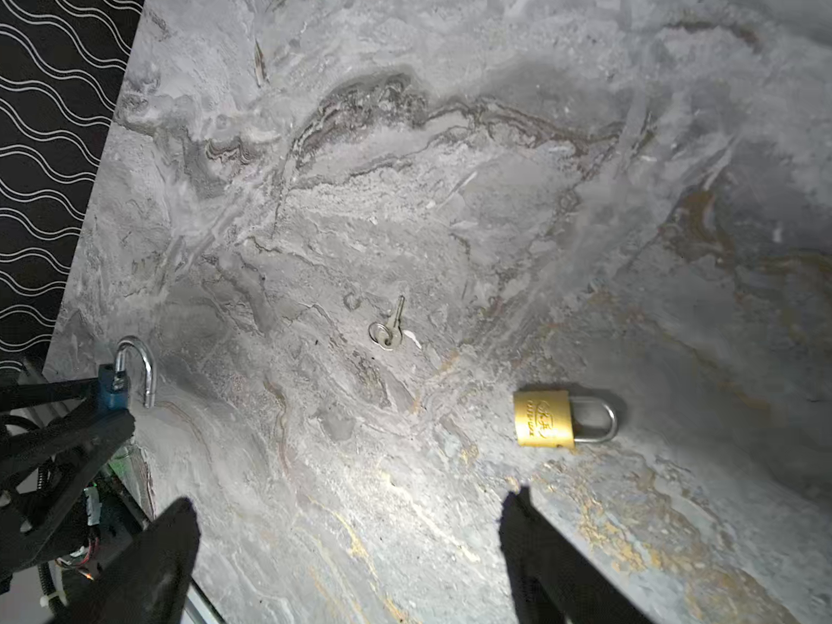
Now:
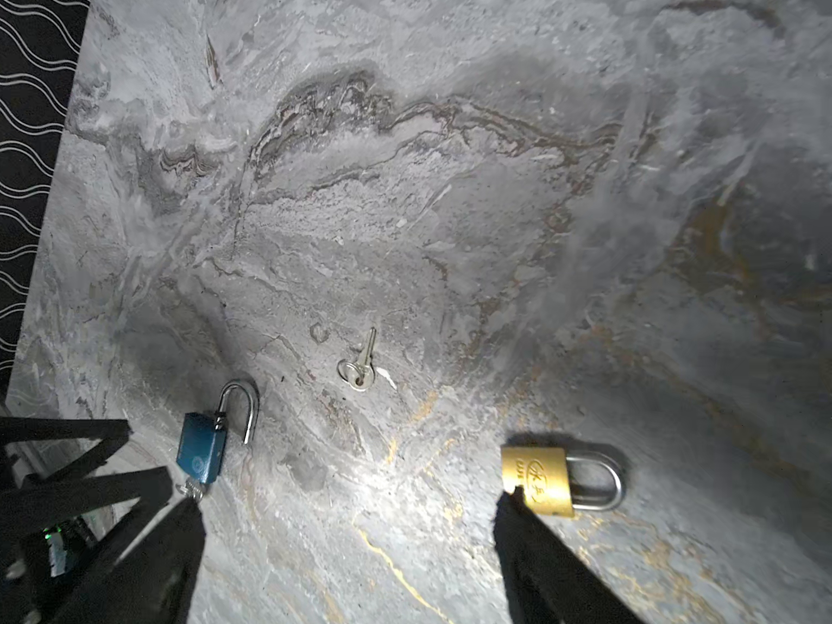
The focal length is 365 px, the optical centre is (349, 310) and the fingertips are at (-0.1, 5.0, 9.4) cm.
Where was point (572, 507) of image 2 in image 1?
[573, 441]
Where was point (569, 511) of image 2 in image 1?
[571, 445]
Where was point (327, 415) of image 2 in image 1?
[357, 373]
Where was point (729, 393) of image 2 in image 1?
[708, 343]
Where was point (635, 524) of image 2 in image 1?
[627, 456]
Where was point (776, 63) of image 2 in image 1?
[754, 74]
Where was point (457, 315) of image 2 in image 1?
[477, 284]
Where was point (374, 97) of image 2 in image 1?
[409, 96]
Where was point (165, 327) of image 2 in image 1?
[206, 299]
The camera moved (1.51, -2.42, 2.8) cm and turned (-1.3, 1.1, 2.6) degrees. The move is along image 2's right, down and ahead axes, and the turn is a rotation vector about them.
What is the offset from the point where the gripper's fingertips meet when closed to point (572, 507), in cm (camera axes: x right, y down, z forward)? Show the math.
Match in image 1: (573, 441)
Lens distortion: small
With the camera's turn undone = (573, 441) rotated by (1.3, -1.1, -2.6) degrees = (567, 420)
Parallax in y = 420 - 507 = -87 px
Pixels from centre = 420 - 310 = 110 px
Depth = (focal length · move down - pixels from centre · move ahead) / parallax = (365 · (-2.42) - 110 · 2.8) / (-87) = (-883.3 - 308) / (-87) = -1191.3 / (-87) = 13.7 cm
Right of the camera ≈ 8.4 cm
Down from the camera ≈ 7.0 cm
Offset = (right, down, depth) - fingertips = (8.4, 7.0, 13.7) - (-0.1, 5.0, 9.4) = (8.5, 2.0, 4.3) cm
Between the fingers? no
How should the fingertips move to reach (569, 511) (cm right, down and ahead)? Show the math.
Match in image 1: (571, 445)
Lens distortion: small
With the camera's turn undone = (571, 445) rotated by (1.3, -1.1, -2.6) degrees = (565, 424)
Parallax in y = 424 - 511 = -87 px
Pixels from centre = 424 - 310 = 114 px
Depth = (focal length · move down - pixels from centre · move ahead) / parallax = (365 · (-2.42) - 114 · 2.8) / (-87) = (-883.3 - 319.2) / (-87) = -1202.5 / (-87) = 13.8 cm
Right of the camera ≈ 8.4 cm
Down from the camera ≈ 7.2 cm
Offset = (right, down, depth) - fingertips = (8.4, 7.2, 13.8) - (-0.1, 5.0, 9.4) = (8.5, 2.2, 4.4) cm
Between the fingers? no
